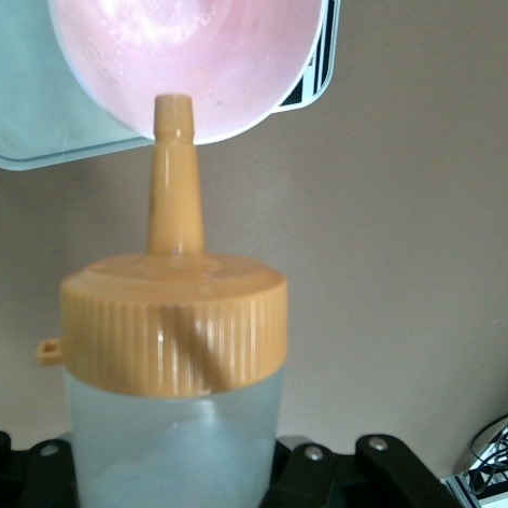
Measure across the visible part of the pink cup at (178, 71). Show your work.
Actual span ≈ 8.3 cm
Edges: (73, 71), (301, 71)
Span in pixels = 301 − 73 = 228 px
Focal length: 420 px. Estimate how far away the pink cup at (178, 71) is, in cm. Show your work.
Distance from the camera = focal length × actual span / span in pixels = 420 × 8.3 / 228 = 15.3 cm
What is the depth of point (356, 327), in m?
0.47
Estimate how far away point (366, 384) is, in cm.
58.0
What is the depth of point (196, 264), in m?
0.09
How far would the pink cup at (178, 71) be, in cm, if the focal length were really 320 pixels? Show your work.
Distance from the camera = focal length × actual span / span in pixels = 320 × 8.3 / 228 = 11.6 cm
